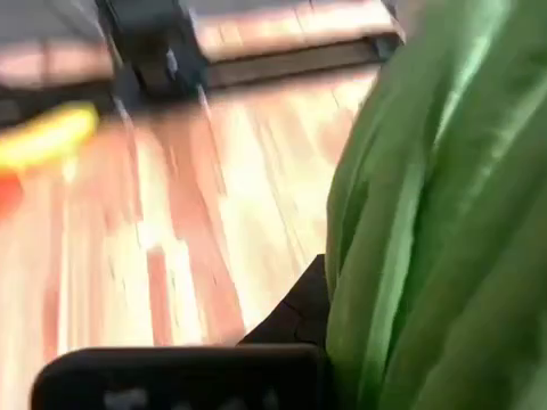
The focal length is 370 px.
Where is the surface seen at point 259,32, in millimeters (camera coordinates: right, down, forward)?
(-23, -284, 608)

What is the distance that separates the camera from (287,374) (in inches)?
1.36

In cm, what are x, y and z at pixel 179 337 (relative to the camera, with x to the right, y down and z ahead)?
(-9.0, 12.9, 36.6)

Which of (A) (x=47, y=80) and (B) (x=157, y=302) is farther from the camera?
(A) (x=47, y=80)

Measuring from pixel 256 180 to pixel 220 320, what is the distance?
173 millimetres

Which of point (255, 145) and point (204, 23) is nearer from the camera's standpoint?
point (255, 145)

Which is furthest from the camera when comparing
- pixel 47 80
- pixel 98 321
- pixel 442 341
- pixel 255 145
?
pixel 47 80

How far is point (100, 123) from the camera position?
1.691 ft

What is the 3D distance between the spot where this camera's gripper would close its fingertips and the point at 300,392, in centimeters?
7.5

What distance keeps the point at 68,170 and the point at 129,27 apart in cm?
18.7

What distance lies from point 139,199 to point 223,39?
12.20 inches

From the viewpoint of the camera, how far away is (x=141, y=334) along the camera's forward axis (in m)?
0.369

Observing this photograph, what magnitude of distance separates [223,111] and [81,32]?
1.017 feet

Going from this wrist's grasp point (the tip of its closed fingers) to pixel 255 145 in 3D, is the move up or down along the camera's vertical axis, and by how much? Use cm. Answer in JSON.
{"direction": "up", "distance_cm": 9.7}

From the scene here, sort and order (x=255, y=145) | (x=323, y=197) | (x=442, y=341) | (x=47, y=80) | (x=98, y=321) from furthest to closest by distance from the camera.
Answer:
(x=47, y=80) > (x=255, y=145) > (x=323, y=197) > (x=98, y=321) > (x=442, y=341)

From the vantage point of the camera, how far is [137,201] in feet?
1.477

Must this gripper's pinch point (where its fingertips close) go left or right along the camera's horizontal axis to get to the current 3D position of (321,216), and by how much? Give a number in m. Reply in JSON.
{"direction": "right", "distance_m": 0.037}

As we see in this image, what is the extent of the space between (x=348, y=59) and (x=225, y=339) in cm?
44.0

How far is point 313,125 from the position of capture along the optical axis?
19.90 inches

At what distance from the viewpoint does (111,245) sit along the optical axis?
42.0 cm

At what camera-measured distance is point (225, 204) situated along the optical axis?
44.4cm

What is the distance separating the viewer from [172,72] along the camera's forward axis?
0.506 meters

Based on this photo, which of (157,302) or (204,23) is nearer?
(157,302)

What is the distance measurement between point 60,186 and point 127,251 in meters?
0.129

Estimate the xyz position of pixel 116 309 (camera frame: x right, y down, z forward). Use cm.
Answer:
(-15.6, 10.5, 38.2)

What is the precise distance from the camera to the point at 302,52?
57.3 cm

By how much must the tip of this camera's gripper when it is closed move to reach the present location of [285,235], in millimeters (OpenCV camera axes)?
(-6, 16, 311)
